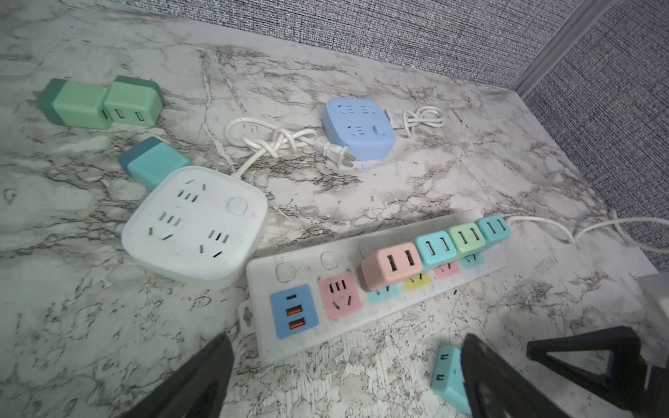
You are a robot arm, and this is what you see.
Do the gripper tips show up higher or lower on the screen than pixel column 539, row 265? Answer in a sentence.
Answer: The gripper tips are lower in the image.
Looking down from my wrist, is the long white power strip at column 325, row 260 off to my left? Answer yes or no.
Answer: yes
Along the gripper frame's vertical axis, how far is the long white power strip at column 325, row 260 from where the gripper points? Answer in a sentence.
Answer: Move the gripper 1.8 in down.
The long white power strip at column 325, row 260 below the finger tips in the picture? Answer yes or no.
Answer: No.
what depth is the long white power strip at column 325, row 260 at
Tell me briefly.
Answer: Somewhere near 8.5 in.
